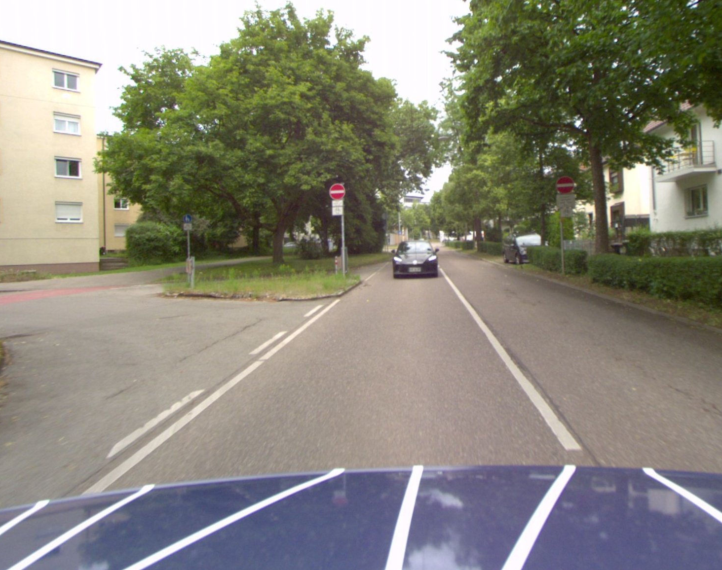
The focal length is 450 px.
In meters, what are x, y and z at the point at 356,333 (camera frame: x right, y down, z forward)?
(0.00, 0.84, 8.34)

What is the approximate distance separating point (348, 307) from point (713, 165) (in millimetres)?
15890

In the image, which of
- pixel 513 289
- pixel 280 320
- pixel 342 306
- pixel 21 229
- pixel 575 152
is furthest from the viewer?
pixel 21 229

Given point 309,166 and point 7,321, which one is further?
point 309,166

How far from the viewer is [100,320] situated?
1159 centimetres

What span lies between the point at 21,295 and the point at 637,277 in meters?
20.2

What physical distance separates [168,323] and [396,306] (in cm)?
515

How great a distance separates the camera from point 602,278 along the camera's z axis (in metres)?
10.9

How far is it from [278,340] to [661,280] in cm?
742

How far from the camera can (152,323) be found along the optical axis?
1077cm

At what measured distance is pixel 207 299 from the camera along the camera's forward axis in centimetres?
1392

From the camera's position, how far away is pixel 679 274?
7.63 m

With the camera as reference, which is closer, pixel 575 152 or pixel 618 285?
pixel 618 285

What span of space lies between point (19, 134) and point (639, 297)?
3507cm

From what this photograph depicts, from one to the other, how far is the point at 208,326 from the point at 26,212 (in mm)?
27116

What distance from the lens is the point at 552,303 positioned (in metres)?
10.1

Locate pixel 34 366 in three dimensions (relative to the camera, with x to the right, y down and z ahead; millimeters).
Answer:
(-4688, 1148, 7464)

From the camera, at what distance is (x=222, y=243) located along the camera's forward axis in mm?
51601

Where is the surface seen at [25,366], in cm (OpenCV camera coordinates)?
(-487, 115, 756)

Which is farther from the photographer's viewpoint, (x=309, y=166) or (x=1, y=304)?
(x=309, y=166)

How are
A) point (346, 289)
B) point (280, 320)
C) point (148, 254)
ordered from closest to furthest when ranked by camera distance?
point (280, 320) → point (346, 289) → point (148, 254)

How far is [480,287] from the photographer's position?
1400 centimetres

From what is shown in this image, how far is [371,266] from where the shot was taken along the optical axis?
27.9 meters
